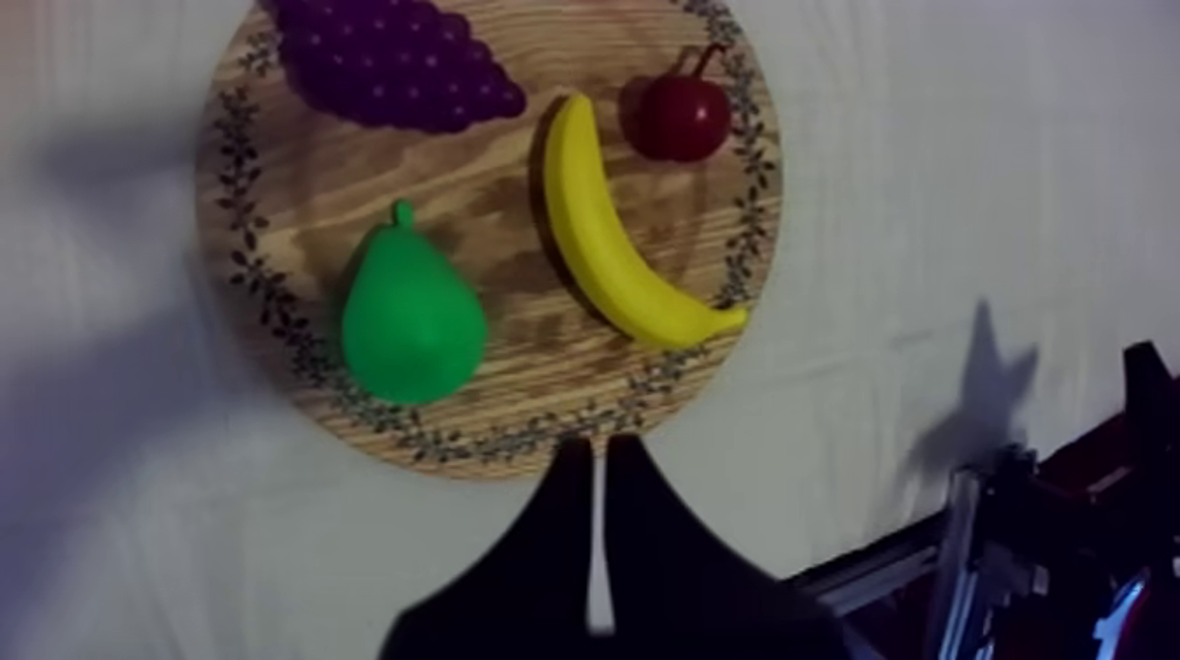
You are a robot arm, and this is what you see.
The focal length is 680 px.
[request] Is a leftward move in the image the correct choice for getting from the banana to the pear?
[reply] Yes
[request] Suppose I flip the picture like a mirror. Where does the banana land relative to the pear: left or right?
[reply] Left
